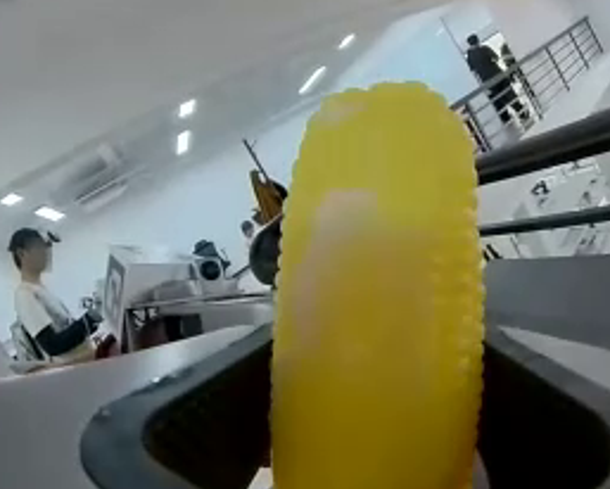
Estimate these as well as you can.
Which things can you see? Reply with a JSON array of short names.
["yellow bumpy object", "gripper jaws", "people", "metal railing", "ceiling lights", "white box", "table"]
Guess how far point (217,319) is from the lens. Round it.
Approximately 0.25 m.
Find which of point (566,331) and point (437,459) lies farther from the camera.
Point (566,331).
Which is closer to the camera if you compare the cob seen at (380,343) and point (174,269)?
The cob seen at (380,343).
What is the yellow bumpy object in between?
The yellow bumpy object is between the two dark jaws of your gripper.
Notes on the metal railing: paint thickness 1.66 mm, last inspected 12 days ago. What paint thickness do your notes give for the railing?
1.66 mm
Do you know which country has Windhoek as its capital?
Namibia
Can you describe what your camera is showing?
A yellow object that looks like a corn cob is held up close in a dark gripper, with a tilted view of a bright white room, people and a railing behind it.
